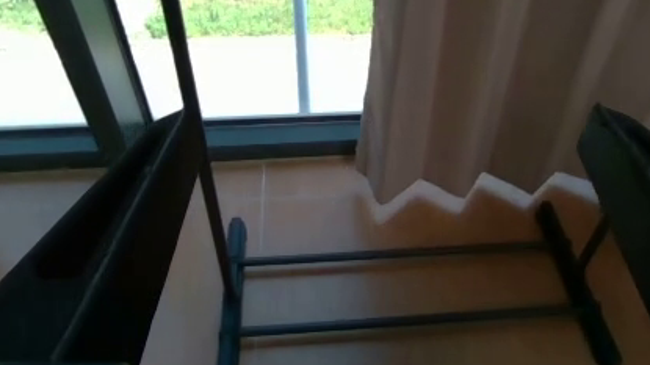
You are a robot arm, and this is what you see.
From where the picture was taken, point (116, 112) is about 1.16 meters away.
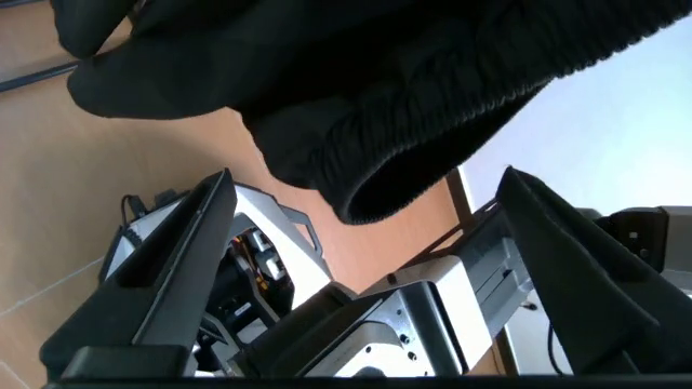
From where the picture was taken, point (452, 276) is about 0.41 meters away.
